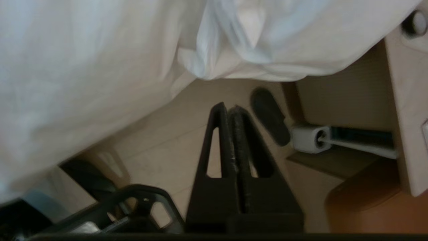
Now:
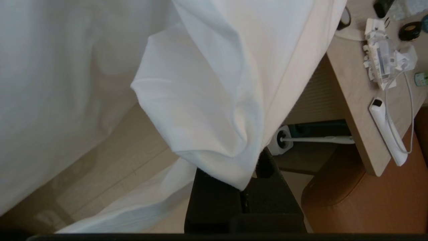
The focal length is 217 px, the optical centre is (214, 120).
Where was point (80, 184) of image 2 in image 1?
[133, 137]
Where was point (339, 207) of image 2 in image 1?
[363, 215]
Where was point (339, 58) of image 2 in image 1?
[402, 68]
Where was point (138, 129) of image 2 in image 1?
[187, 101]
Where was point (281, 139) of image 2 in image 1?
[319, 139]
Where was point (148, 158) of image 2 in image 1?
[191, 128]
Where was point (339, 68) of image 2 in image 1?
[399, 78]
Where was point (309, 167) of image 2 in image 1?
[341, 171]
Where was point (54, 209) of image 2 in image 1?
[111, 152]
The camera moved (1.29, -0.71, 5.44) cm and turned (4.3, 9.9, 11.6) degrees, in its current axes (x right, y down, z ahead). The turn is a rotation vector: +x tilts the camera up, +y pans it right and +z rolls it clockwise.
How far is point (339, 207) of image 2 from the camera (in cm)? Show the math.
In image 1: (363, 215)
Lens distortion: small
Corrected for the turn = (363, 215) rotated by (-4.3, -9.9, -11.6) degrees = (333, 198)
Shift in y = 198 - 207 = -9 px, too small to triangulate
Estimated depth ≈ 56.9 cm
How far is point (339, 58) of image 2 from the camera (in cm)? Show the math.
In image 1: (402, 68)
Lens distortion: small
Corrected for the turn = (402, 68) rotated by (-4.3, -9.9, -11.6) degrees = (332, 61)
Shift in x = 332 - 339 = -7 px, too small to triangulate
Estimated depth ≈ 48.3 cm
